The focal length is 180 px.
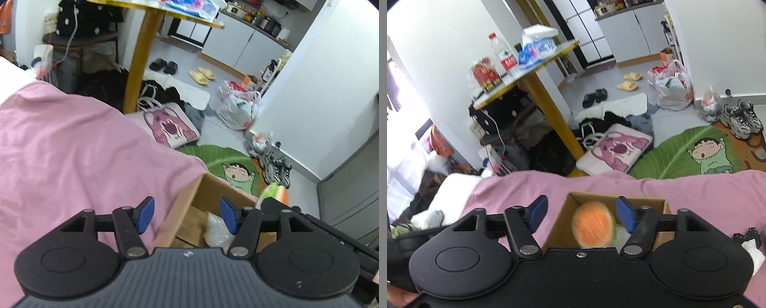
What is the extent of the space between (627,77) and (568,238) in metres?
1.801

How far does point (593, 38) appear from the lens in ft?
7.477

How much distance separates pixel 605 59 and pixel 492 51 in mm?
1939

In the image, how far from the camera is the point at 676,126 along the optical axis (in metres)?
0.986

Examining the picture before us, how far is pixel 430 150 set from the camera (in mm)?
1696

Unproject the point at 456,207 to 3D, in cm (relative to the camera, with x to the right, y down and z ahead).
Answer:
(-54.7, 22.2, 60.9)

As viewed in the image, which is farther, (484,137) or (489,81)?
(484,137)

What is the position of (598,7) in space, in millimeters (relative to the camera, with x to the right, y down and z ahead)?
(221, -1953, 1684)

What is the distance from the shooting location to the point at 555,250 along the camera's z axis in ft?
0.188

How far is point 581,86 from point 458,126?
1598 millimetres

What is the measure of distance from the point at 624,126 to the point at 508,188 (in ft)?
2.619

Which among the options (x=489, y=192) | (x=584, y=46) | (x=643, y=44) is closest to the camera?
(x=489, y=192)

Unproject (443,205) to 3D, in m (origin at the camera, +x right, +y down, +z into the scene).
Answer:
(-0.723, 0.257, 0.690)

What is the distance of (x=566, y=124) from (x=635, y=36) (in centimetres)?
165.9

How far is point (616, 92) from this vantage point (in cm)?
163.1

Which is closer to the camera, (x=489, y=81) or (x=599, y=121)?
(x=489, y=81)

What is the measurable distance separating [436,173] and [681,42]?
2.785m

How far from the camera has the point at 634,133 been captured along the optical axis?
0.992 meters

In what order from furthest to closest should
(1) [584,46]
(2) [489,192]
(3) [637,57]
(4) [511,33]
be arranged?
(1) [584,46] → (3) [637,57] → (4) [511,33] → (2) [489,192]

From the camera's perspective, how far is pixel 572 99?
199.5cm

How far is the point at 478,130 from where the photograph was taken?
1.209 m

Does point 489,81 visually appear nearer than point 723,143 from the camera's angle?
Yes

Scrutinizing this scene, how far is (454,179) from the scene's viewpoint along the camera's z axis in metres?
0.833
